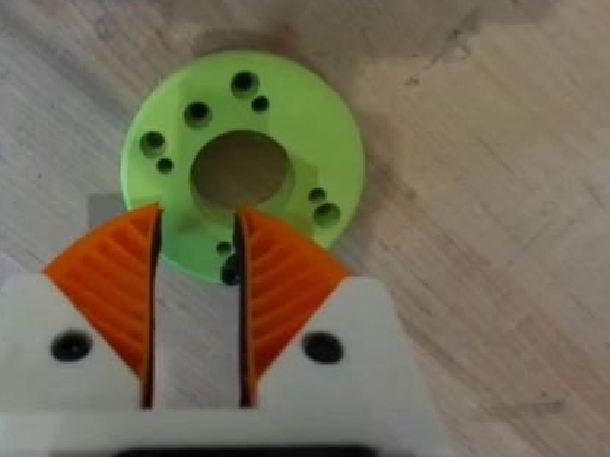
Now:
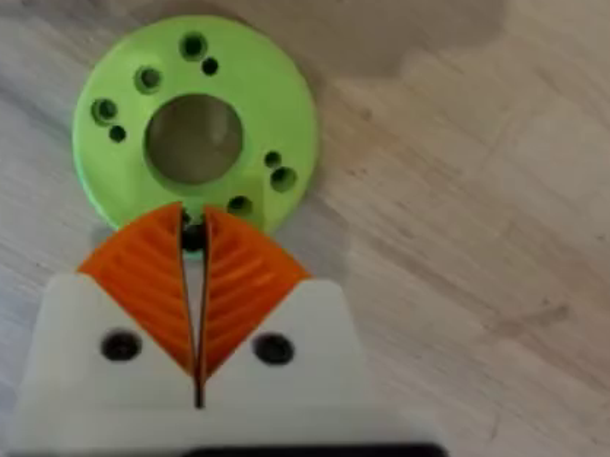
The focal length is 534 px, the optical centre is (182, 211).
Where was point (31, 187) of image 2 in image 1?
[74, 208]
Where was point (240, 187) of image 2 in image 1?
hidden
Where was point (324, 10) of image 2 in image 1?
[391, 91]
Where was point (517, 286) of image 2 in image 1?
[519, 376]
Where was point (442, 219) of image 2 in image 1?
[462, 303]
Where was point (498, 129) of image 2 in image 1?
[534, 229]
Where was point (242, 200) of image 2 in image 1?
hidden
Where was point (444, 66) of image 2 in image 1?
[495, 163]
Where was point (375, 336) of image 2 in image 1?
hidden
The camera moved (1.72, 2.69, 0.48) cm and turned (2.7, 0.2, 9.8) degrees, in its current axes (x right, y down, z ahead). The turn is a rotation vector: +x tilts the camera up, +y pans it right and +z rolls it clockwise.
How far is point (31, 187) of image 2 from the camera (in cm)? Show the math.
Same point in image 1: (74, 208)
Lens distortion: small
Corrected for the turn = (74, 208) rotated by (-2.7, -0.2, -9.8) degrees = (75, 252)
Disparity in y = 252 - 187 = 65 px
Pixels from centre = 252 - 211 = 41 px
Depth = (focal length * move down - pixels from centre * move ahead) / disparity = (534 * 2.69 - 41 * 0.48) / 65 = (1436.46 - 19.68) / 65 = 1416.78 / 65 = 21.8 cm
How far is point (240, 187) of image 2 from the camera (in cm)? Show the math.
Same point in image 1: hidden, so can't triangulate
Depth by eye ≈ 20.2 cm
